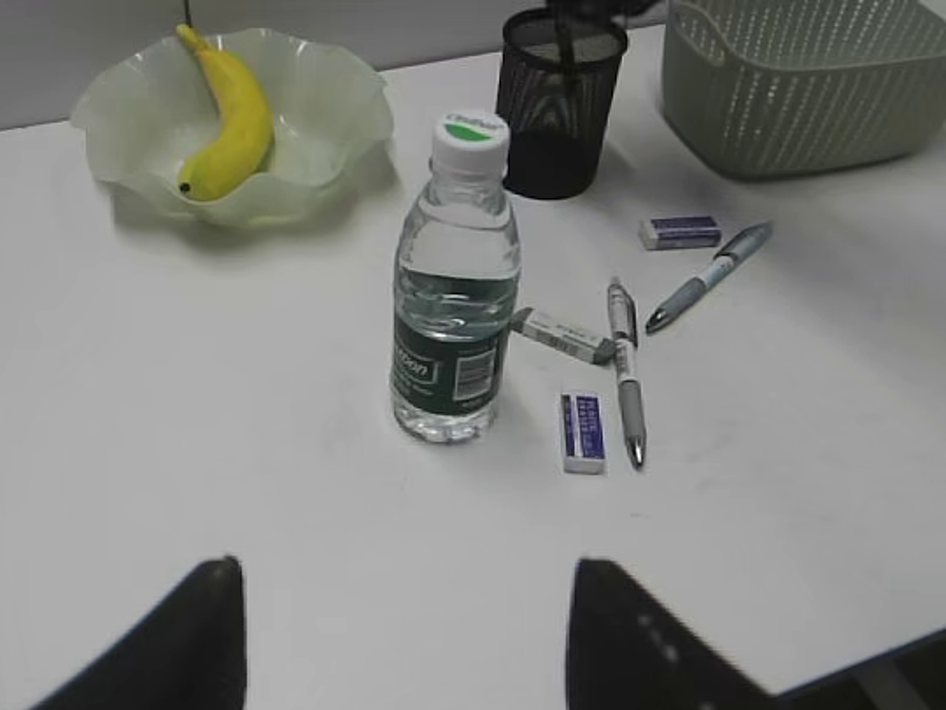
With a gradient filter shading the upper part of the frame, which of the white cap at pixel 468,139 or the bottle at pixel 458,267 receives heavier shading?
the white cap
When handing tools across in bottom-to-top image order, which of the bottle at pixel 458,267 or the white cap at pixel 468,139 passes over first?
the bottle
